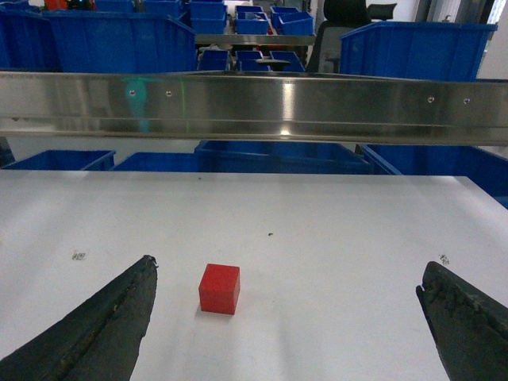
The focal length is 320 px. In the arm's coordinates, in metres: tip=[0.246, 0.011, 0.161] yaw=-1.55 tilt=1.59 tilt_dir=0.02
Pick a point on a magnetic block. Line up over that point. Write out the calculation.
Magnetic block: pixel (219, 286)
Where the gripper would land: below the picture
Offset right in the picture ≈ -0.049 m
Offset up in the picture ≈ 0.154 m
Picture right, in the arm's axes = (cos(yaw), sin(yaw)) = (cos(-1.55), sin(-1.55)) = (0.021, -1.000)
Picture up, in the arm's axes = (-sin(yaw), cos(yaw)) = (1.000, 0.021)
Move = offset right × picture right + offset up × picture up = -0.049 × (0.021, -1.000) + 0.154 × (1.000, 0.021) = (0.153, 0.052) m
New position = tip + move = (0.246, 0.011) + (0.153, 0.052) = (0.399, 0.063) m
Length of the move = √(0.153² + 0.052²) = 0.162 m
Lined up before the move (within 0.02 m)? 0.162 ≥ 0.02, so no
